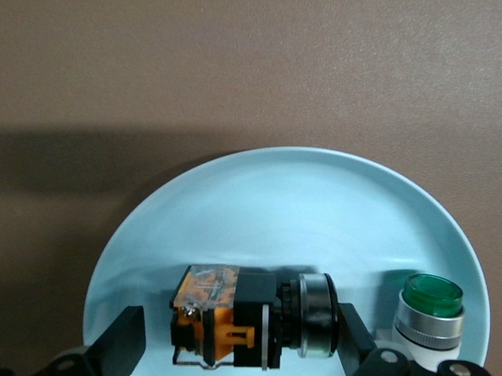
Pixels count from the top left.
### what sideways move puts the gripper in line with the blue plate near x=268, y=193?
Looks like 1.3 centimeters right.

### How long is a straight line from the fingertips to the green button near x=428, y=315?
Roughly 8.5 centimeters.

### Is the orange switch near x=251, y=320 within a radius of 2 centimeters around the gripper fingertips? (yes/no)
no

### how about the blue plate near x=268, y=193, up or down from the gripper's centerline in the gripper cam?
It has to go up to point at the blue plate near x=268, y=193.

